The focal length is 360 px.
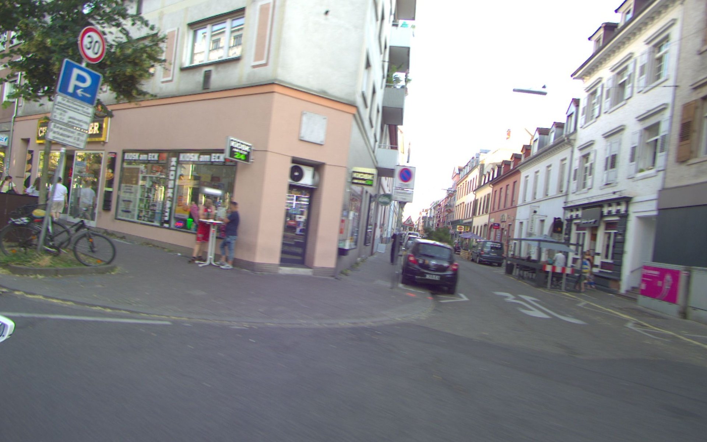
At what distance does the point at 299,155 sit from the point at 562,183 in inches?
843

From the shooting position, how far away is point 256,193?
9050 millimetres

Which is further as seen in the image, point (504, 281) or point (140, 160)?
point (504, 281)

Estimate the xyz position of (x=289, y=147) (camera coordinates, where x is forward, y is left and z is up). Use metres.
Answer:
(9.11, 1.66, 2.01)

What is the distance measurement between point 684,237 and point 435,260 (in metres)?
9.18

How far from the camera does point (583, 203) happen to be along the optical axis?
1988cm

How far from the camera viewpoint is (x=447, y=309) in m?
8.51

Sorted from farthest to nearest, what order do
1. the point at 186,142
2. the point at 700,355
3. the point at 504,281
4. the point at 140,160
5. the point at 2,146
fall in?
the point at 2,146 > the point at 504,281 > the point at 140,160 > the point at 186,142 > the point at 700,355

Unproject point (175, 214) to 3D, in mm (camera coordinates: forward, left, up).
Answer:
(10968, 5435, 476)

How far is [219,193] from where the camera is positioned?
1578cm

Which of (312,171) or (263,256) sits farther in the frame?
(312,171)

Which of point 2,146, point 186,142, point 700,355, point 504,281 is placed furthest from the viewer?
point 2,146

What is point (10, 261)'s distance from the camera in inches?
245

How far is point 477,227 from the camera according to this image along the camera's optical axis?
50.6m

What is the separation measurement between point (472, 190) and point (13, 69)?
56.4 meters

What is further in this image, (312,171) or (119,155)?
(119,155)

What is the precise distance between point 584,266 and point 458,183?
57696 millimetres

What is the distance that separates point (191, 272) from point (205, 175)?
27.4 feet

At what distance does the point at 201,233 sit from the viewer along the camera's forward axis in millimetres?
9286

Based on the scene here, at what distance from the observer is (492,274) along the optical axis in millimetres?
19657

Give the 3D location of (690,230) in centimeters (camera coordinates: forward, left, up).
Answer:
(1232, -1136, 3)

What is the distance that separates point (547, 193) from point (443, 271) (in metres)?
20.1

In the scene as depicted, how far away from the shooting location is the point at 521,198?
32.0 metres
